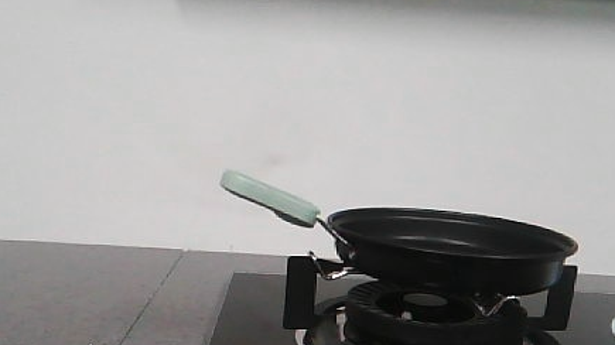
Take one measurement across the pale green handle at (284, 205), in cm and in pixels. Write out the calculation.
Physical size ~ 6.6 cm
Opposite edges: (222, 174), (319, 222)
Apparent size = sqrt((319 - 222)**2 + (222 - 174)**2) = 108 px
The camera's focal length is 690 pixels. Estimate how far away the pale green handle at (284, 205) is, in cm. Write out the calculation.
Depth = focal length * physical size / apparent size = 690 * 6.6 / 108 = 42.2 cm
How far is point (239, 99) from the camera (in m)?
0.706
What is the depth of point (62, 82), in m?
0.695
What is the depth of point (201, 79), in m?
0.699
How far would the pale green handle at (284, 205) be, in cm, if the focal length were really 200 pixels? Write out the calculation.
Depth = focal length * physical size / apparent size = 200 * 6.6 / 108 = 12.2 cm
